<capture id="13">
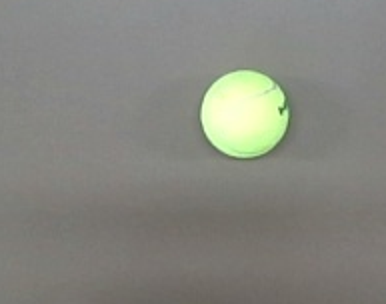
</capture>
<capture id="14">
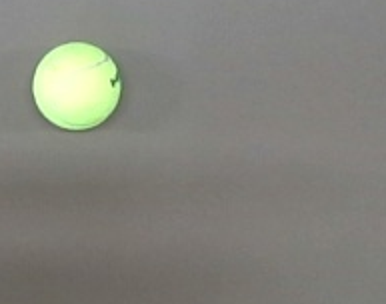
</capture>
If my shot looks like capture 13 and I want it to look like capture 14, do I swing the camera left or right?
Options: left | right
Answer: right
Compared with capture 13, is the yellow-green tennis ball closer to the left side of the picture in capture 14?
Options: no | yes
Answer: yes
